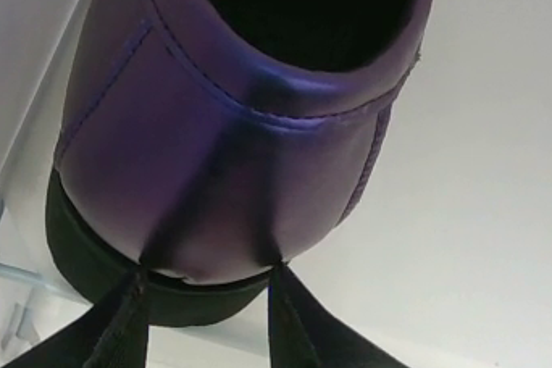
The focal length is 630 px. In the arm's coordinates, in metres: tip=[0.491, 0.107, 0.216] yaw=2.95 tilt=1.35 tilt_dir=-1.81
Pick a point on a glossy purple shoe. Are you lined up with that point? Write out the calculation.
Glossy purple shoe: pixel (275, 86)
Spot straight below the gripper: (203, 277)
Gap right in the image ≈ 0.001 m
Gap up in the image ≈ 0.010 m
Image right, in the arm's axes = (cos(yaw), sin(yaw)) = (cos(2.95), sin(2.95)) = (-0.982, 0.190)
Image up, in the arm's axes = (-sin(yaw), cos(yaw)) = (-0.190, -0.982)
Move = gap right × image right + gap up × image up = 0.001 × (-0.982, 0.190) + 0.010 × (-0.190, -0.982) = (-0.003, -0.010) m
New position = tip + move = (0.491, 0.107) + (-0.003, -0.010) = (0.488, 0.097) m
Distance to move = √((-0.003)² + (-0.010)²) = 0.010 m
Lined up (within 0.02 m)? 0.010 < 0.02, so yes
